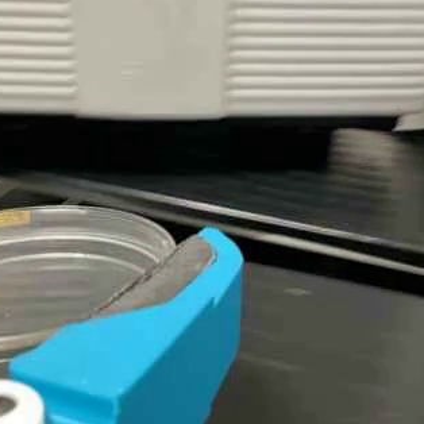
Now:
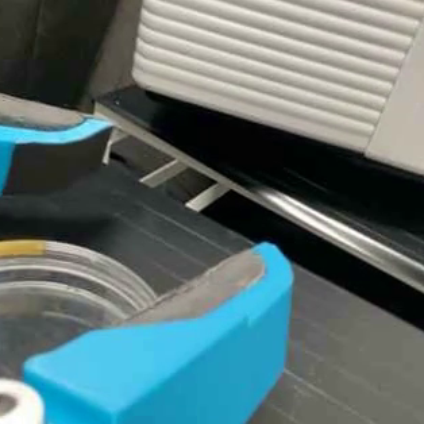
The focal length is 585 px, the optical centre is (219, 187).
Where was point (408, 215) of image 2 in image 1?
[157, 162]
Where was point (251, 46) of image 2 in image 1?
out of view
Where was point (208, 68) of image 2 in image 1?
out of view
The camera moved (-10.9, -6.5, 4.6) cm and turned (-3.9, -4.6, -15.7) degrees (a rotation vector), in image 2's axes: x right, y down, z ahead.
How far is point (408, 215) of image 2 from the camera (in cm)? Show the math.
Match in image 1: (157, 162)
Lens distortion: small
Corrected for the turn = (157, 162) rotated by (3.9, 4.6, 15.7) degrees = (218, 113)
Shift in x = 218 - 408 = -190 px
Pixels from centre = 218 - 219 = -1 px
Depth = (focal length * move right - pixels from centre * move ahead) / shift = (585 * (-10.9) - (-1) * 4.6) / (-190) = (-6376.5 - (-4.6)) / (-190) = -6371.9 / (-190) = 33.5 cm
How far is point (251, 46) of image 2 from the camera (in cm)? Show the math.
Match in image 1: out of view, so can't triangulate
Depth by eye ≈ 27.5 cm
